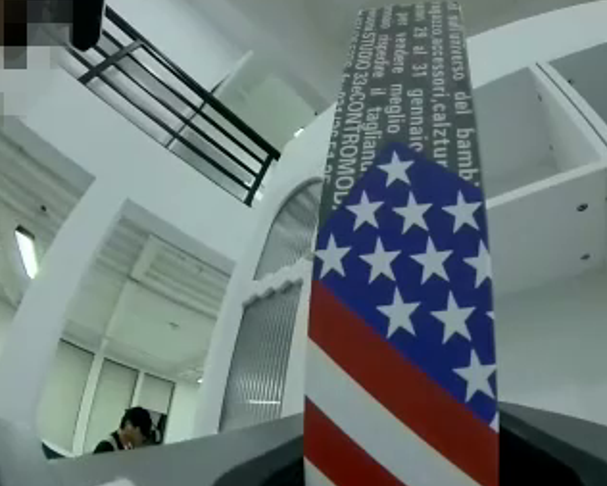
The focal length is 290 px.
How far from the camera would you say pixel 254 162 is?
2.883 metres

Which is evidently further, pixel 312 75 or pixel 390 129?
pixel 312 75

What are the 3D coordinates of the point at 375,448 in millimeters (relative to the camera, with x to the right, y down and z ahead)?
(15, 54, 65)

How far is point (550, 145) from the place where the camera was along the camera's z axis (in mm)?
486

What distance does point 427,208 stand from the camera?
8.3 centimetres

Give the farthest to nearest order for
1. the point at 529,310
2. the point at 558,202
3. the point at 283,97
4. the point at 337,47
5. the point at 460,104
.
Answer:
1. the point at 283,97
2. the point at 337,47
3. the point at 529,310
4. the point at 558,202
5. the point at 460,104

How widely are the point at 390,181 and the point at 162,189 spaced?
2004 millimetres

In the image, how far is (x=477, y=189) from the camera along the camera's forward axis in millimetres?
78

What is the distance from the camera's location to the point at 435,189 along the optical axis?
0.085 metres

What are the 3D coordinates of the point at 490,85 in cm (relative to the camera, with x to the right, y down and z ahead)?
(36.5, -34.9, 48.3)

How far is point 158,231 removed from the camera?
1.939m

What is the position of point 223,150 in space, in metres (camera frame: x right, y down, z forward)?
(-0.711, -0.779, 2.619)

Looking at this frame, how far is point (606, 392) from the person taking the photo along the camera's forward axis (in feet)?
0.774

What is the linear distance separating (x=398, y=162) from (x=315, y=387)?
74mm

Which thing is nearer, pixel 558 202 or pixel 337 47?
pixel 558 202

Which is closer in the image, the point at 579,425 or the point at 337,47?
the point at 579,425

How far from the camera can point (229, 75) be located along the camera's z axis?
11.330ft

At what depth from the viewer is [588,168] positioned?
0.779 feet

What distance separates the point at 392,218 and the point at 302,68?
12.404 ft

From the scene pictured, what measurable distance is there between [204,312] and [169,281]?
1.600 ft

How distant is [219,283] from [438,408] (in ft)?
8.497

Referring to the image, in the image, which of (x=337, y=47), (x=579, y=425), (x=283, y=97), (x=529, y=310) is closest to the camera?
(x=579, y=425)

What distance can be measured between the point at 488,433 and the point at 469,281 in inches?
1.65
